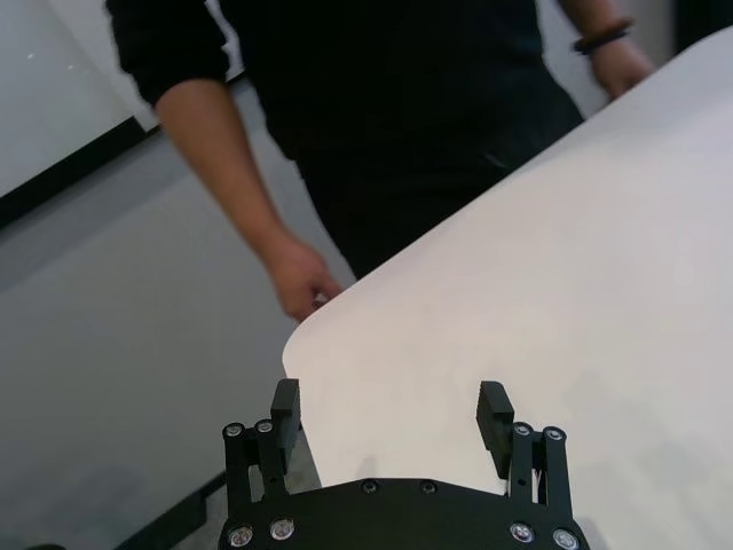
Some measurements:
What's the depth to point (717,219) in mm? Answer: Estimated at 281 mm.
depth of point (97,267) relative to point (725,144), how much more
Use mm. Answer: By about 823 mm.
In this image, is point (562,147) over 300 mm away from the camera? (yes/no) Answer: Yes
Going by depth from the camera, is point (656,178) the nearer one relative to point (712,449)? (yes/no) Answer: No
How far does point (717,219) sit from point (712,449) in mm? Answer: Estimated: 166 mm.
